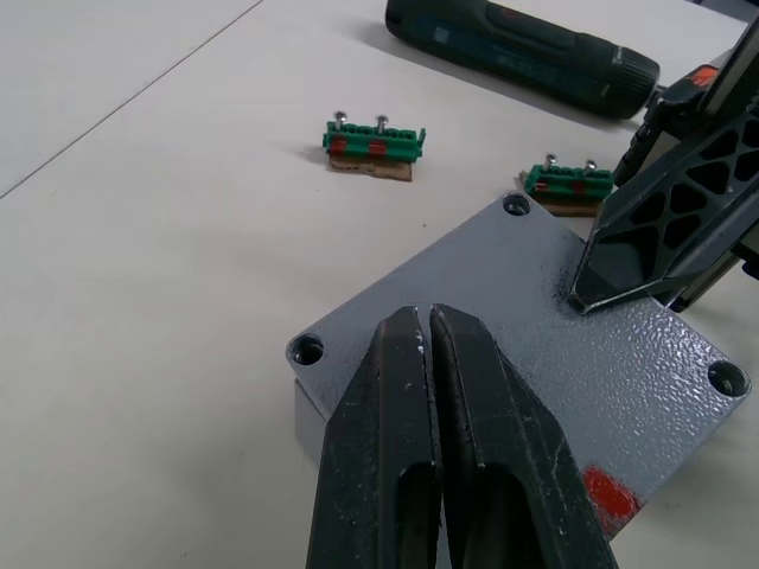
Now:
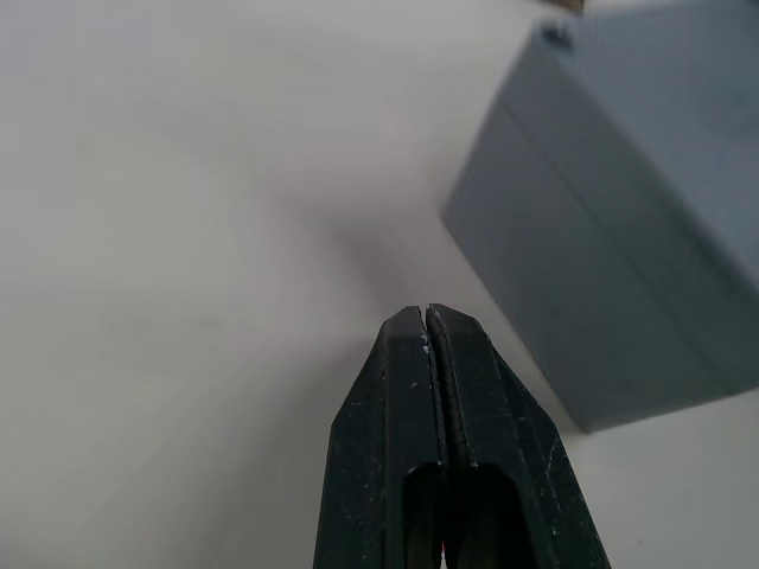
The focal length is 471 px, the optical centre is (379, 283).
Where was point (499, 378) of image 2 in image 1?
on the gripper
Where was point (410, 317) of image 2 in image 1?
on the gripper
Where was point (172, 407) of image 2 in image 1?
out of view
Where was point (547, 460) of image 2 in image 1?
on the gripper
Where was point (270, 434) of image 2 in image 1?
out of view
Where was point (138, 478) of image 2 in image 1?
out of view
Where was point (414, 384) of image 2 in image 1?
on the gripper
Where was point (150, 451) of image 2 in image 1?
out of view
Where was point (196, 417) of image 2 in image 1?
out of view
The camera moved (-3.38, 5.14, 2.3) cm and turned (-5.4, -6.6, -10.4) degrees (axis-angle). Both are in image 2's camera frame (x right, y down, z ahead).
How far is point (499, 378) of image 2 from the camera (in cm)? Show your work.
Match in image 1: it moves with the camera, so can't triangulate
Estimated depth ~ 6.7 cm
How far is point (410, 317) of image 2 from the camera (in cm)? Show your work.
Match in image 1: it moves with the camera, so can't triangulate
Estimated depth ~ 8.7 cm
